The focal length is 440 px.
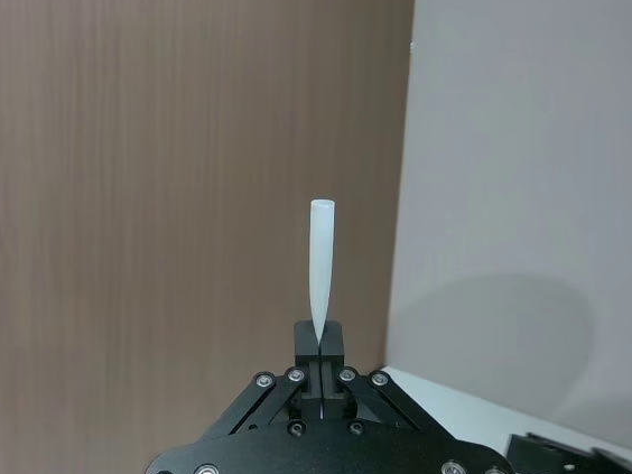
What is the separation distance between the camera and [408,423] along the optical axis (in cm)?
15.2

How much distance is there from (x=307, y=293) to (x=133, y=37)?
1.347 feet

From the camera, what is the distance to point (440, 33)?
786 millimetres

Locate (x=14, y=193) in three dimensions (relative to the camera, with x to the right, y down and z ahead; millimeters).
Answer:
(-237, -34, 335)

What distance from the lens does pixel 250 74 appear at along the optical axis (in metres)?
0.52

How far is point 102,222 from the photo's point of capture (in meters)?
0.40

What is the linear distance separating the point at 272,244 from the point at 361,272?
9.65 inches

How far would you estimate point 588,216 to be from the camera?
66.6cm

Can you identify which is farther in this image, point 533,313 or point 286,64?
point 533,313

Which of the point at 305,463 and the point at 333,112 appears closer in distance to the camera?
the point at 305,463

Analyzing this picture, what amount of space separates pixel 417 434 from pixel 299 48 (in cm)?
54.4

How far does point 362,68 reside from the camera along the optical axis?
70.2 centimetres

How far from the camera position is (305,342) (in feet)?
0.54

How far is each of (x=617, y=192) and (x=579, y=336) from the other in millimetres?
223

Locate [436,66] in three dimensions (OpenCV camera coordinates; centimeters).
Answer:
(21.5, -30.5, 79.6)

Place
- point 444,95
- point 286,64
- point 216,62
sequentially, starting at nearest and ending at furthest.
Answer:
point 216,62 → point 286,64 → point 444,95

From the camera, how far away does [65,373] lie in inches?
15.30

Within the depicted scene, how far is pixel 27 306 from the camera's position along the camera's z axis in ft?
1.16

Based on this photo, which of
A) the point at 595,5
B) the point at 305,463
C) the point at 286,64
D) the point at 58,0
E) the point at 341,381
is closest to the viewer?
the point at 305,463

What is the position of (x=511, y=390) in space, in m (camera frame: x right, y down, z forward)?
(0.331, 0.260, 0.753)

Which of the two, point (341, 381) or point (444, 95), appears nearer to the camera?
point (341, 381)

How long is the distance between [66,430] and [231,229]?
0.26m

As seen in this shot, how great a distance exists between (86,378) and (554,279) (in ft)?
2.17
